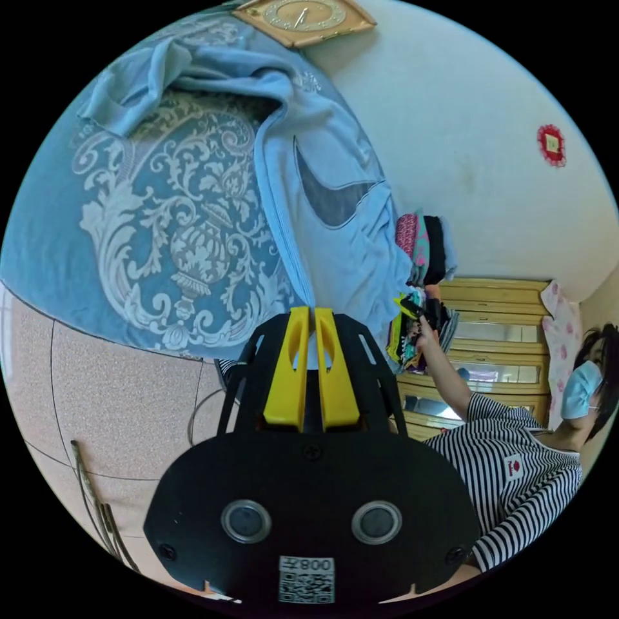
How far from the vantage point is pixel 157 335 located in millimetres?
177

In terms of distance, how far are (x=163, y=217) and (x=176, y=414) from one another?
993 mm

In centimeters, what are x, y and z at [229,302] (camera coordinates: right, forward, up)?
(-11.5, 23.8, 1.8)

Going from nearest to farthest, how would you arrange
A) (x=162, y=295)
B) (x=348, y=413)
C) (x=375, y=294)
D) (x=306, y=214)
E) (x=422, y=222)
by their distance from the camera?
(x=348, y=413) < (x=162, y=295) < (x=306, y=214) < (x=375, y=294) < (x=422, y=222)

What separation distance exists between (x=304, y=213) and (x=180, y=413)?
1068 mm

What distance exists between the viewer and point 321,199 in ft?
1.347

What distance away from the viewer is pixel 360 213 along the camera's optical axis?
0.597 m

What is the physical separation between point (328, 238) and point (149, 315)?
418 millimetres

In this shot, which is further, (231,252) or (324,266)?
(324,266)

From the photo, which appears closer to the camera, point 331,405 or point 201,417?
point 331,405

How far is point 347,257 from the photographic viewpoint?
0.530m

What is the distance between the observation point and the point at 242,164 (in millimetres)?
229

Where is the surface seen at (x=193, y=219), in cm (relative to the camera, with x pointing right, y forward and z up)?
(-15.5, 19.0, 12.7)

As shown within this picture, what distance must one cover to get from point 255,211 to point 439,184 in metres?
1.322

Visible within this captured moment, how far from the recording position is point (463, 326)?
1640 mm

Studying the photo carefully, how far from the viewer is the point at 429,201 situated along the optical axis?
3.340ft

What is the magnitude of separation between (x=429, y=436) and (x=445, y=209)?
7.159ft

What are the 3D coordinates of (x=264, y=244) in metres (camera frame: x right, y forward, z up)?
(-0.077, 0.281, 0.118)

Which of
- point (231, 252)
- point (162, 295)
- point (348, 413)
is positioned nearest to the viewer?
point (348, 413)

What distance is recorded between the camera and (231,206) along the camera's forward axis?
0.232m

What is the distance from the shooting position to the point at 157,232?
15.4cm

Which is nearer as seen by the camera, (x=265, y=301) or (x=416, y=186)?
(x=265, y=301)

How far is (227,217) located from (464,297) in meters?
2.421
